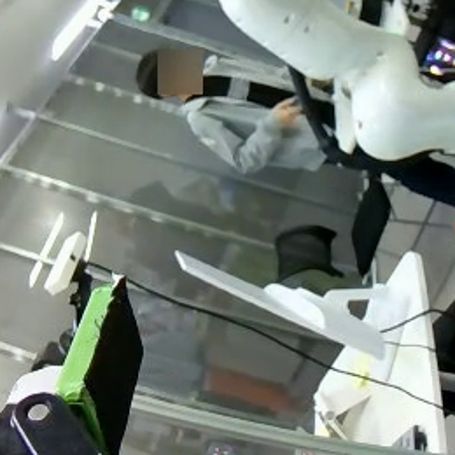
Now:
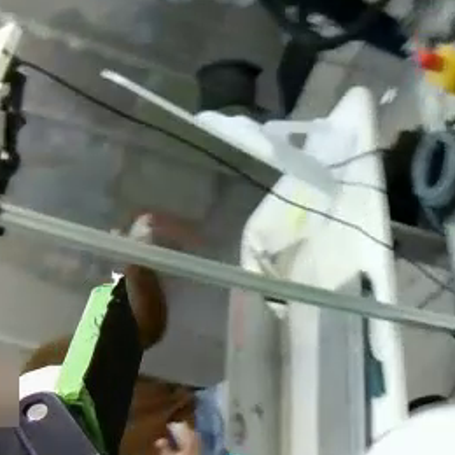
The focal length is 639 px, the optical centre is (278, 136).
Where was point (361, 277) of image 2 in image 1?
[415, 433]
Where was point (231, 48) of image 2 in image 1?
[306, 213]
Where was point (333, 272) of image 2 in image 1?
[389, 430]
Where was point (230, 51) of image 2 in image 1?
[304, 217]
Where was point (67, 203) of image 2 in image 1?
[154, 372]
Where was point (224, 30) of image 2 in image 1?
[302, 198]
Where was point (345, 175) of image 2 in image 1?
[400, 338]
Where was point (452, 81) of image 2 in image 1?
out of view
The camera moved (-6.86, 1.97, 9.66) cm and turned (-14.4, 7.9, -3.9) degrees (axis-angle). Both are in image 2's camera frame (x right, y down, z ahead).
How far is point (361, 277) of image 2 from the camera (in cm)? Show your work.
In image 1: (415, 433)
Lens distortion: too large to triangulate
Estimated depth ≈ 101.2 cm
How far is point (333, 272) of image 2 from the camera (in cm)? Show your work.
In image 1: (389, 430)
Lens distortion: too large to triangulate
Estimated depth ≈ 110.4 cm
